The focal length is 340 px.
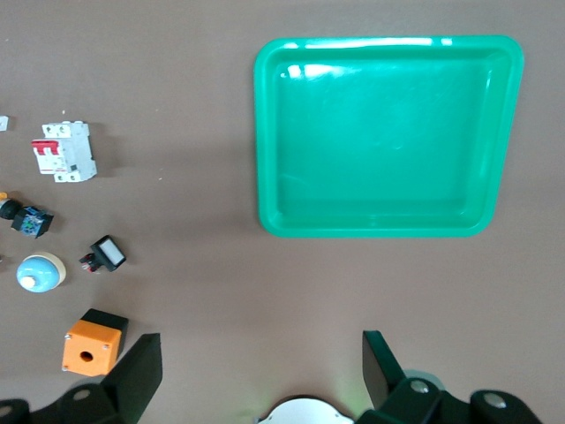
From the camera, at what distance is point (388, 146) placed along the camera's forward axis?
1.566 ft

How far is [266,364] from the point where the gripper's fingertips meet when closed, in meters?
0.50

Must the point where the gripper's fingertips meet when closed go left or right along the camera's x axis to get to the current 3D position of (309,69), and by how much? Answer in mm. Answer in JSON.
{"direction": "right", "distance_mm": 43}

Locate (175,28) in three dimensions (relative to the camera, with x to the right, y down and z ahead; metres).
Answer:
(-0.141, -0.237, 0.436)

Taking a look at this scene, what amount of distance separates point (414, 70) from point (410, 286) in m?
0.33

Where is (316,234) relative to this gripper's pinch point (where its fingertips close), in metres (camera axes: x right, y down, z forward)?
(0.058, -0.029, 0.337)

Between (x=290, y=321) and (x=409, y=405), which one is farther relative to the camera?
(x=290, y=321)

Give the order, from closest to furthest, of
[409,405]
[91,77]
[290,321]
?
1. [409,405]
2. [91,77]
3. [290,321]

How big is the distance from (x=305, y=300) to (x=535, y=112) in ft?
1.40

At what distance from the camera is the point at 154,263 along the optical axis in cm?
55.3

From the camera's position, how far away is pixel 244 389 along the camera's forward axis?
63.6cm

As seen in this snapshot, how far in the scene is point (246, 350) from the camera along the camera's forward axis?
605 millimetres

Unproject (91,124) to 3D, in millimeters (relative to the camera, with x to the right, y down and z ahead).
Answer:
(-274, -126, 481)

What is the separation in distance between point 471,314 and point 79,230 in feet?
2.15

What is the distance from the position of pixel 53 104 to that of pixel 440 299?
65.6 centimetres

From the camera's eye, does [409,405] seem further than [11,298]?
No

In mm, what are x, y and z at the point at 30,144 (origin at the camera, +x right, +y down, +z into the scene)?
(-371, -101, 494)

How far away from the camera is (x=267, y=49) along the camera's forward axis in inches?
16.47

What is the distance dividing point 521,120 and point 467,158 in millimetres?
82

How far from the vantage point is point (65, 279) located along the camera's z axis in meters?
0.57

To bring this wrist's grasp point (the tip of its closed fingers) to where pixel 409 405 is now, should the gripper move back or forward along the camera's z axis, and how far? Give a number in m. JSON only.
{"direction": "back", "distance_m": 0.068}

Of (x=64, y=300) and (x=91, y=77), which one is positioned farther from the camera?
(x=64, y=300)

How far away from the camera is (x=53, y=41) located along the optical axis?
44.6 cm

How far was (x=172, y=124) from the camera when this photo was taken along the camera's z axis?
18.77 inches

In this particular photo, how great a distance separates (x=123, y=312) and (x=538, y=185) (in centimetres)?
68.6

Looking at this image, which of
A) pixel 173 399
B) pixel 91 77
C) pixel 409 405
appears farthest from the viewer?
pixel 173 399

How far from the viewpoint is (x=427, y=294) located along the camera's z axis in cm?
55.5
